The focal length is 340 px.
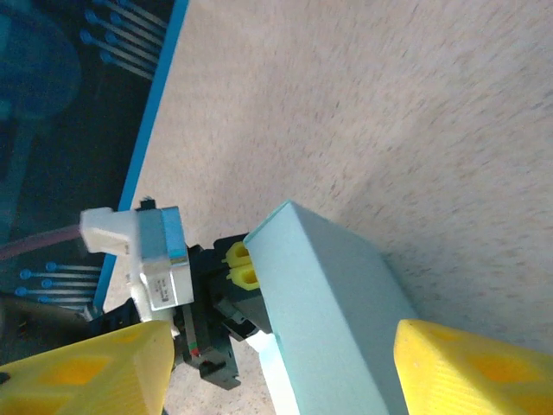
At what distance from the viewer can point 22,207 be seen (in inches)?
24.37

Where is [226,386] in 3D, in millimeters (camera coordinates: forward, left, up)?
(225, 34, -118)

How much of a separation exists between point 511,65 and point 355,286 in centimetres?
19.5

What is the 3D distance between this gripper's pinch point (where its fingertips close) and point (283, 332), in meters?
0.076

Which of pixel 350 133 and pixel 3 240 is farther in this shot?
pixel 3 240

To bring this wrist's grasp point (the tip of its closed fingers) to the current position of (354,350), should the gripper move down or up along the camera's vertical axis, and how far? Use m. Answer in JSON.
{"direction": "down", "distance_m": 0.022}

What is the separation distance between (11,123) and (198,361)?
0.612 meters

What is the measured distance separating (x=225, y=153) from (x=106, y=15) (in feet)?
1.378

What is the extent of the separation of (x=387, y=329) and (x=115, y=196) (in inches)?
27.27

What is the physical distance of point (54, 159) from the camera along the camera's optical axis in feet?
2.077

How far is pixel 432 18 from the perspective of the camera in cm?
28.1

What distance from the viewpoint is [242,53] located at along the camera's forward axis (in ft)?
1.554

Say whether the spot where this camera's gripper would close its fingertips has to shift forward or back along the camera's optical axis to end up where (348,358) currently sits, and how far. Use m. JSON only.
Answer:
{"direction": "forward", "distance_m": 0.044}

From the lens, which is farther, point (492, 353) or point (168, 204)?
point (168, 204)

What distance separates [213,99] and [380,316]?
1.391 feet

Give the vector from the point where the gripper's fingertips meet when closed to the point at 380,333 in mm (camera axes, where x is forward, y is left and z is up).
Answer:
(68, -48, -24)

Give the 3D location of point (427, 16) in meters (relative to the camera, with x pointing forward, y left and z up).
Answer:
(0.285, -0.127, 0.165)

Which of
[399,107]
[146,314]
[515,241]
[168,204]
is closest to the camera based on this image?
[146,314]

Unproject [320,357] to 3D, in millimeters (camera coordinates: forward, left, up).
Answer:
(146, -19, -63)

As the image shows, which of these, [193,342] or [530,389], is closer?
[530,389]

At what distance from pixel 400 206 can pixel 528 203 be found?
85 mm

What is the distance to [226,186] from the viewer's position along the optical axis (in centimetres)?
44.6

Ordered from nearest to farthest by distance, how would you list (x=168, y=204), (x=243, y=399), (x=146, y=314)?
1. (x=146, y=314)
2. (x=243, y=399)
3. (x=168, y=204)

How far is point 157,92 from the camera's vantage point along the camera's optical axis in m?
0.716

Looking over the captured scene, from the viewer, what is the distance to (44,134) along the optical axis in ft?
2.012

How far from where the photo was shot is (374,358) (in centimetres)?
14.0

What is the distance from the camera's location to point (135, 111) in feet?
2.318
